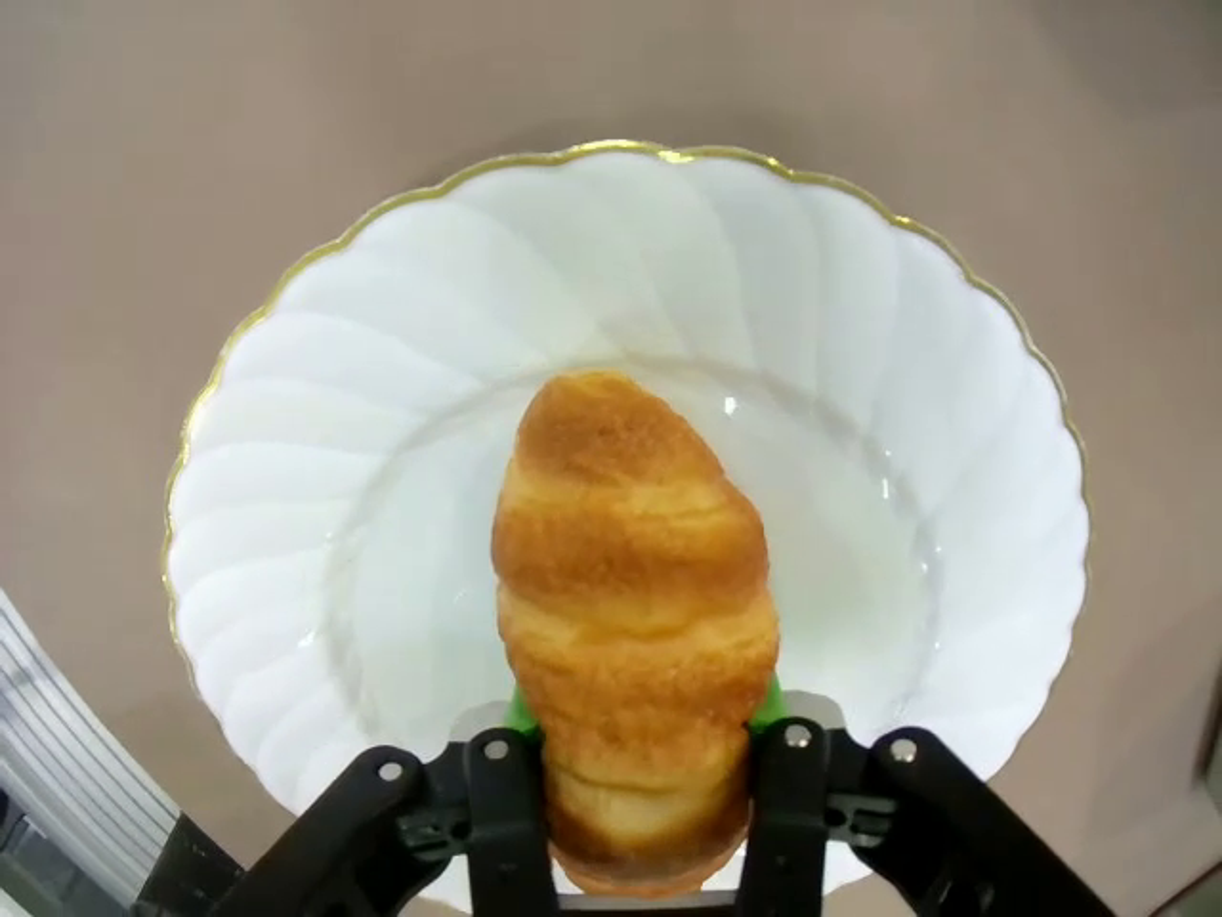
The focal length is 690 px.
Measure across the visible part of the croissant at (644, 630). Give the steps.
Physical span ≈ 4.4 cm
Endpoints: (505, 651), (776, 612)
Span in pixels = sqrt((776 - 505)^2 + (651 - 612)^2) = 274 px
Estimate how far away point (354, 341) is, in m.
0.12
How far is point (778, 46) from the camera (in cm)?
10.6
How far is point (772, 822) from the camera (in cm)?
8.2
